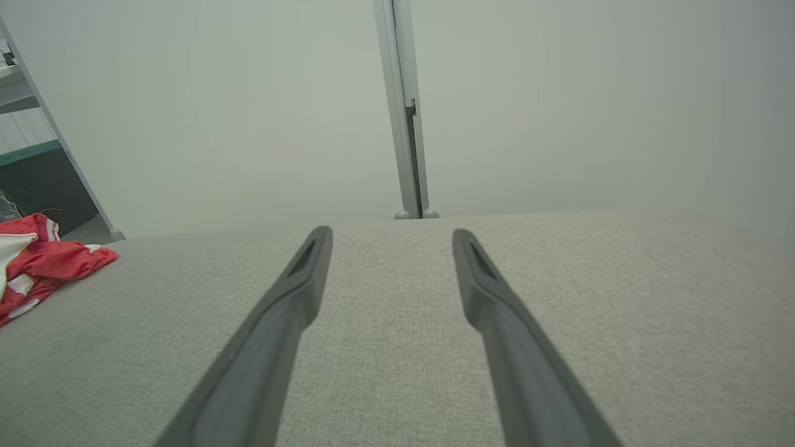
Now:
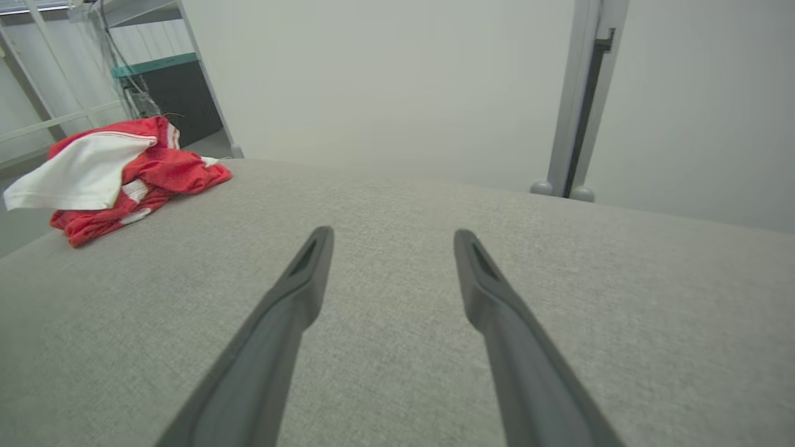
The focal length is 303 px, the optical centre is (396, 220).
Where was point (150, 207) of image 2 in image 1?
[38, 298]
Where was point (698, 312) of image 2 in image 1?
[444, 267]
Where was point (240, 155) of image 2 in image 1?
[121, 238]
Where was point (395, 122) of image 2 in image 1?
[275, 183]
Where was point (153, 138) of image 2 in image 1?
[33, 234]
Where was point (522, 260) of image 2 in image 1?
[351, 264]
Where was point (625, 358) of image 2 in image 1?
[397, 300]
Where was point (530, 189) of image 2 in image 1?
[394, 217]
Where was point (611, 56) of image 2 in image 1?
[418, 117]
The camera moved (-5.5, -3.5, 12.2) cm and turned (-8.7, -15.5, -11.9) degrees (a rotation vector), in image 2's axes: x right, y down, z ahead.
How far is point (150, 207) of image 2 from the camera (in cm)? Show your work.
Same point in image 1: (38, 298)
Lens distortion: too large to triangulate
Depth by eye ≈ 36.7 cm
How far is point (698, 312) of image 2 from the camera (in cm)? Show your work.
Same point in image 1: (444, 267)
Lens distortion: too large to triangulate
Depth by eye ≈ 17.4 cm
